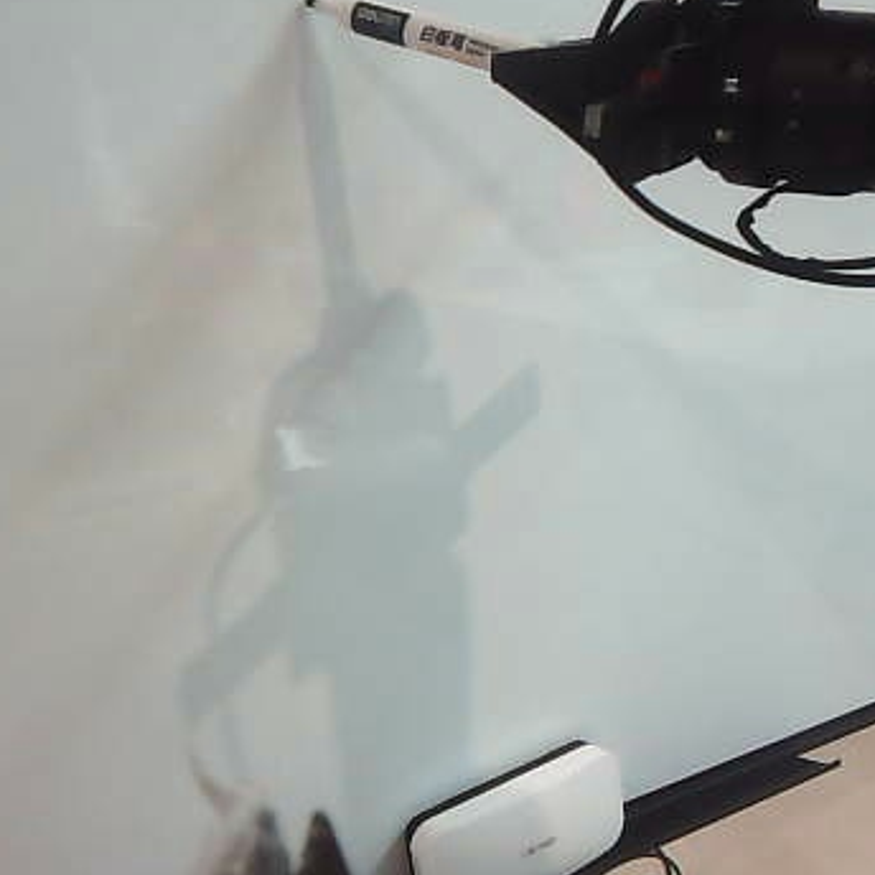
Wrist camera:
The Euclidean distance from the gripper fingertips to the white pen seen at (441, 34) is 16 in.
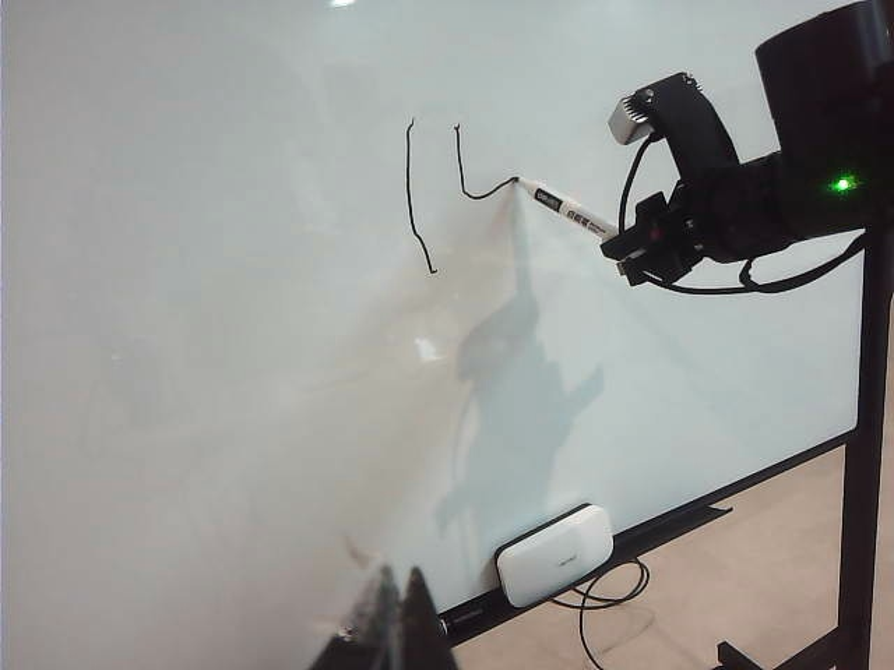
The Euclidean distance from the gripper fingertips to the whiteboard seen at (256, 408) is 17 in.
